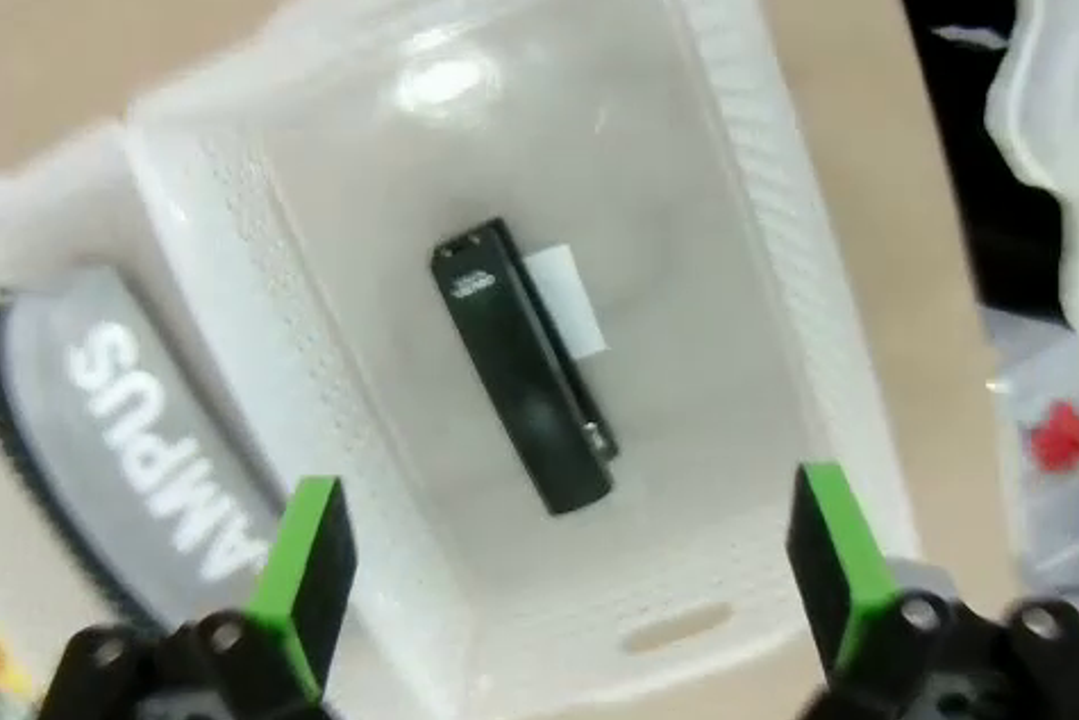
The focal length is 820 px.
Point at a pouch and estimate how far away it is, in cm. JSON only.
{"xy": [130, 421], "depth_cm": 31.5}
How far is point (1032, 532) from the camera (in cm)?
125.4
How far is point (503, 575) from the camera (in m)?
0.374
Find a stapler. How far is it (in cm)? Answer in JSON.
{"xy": [519, 362], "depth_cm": 31.4}
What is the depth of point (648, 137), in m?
0.332
